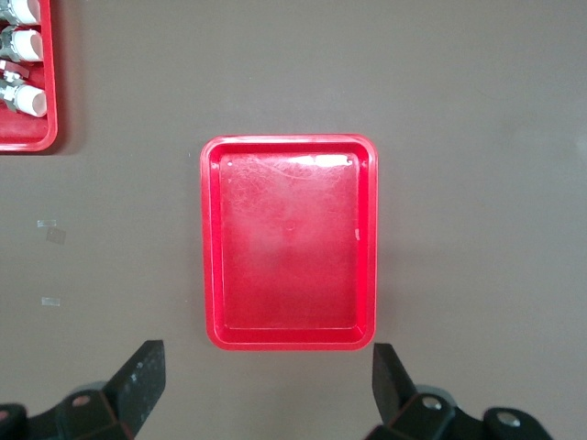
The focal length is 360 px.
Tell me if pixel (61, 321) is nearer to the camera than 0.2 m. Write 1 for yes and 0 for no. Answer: 0
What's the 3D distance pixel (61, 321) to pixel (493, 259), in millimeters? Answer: 721 mm
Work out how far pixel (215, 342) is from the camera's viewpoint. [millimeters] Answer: 559 mm
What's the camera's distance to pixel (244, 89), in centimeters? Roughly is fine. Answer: 55 cm
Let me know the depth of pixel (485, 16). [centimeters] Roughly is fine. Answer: 53 cm
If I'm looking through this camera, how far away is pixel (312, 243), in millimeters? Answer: 569 mm
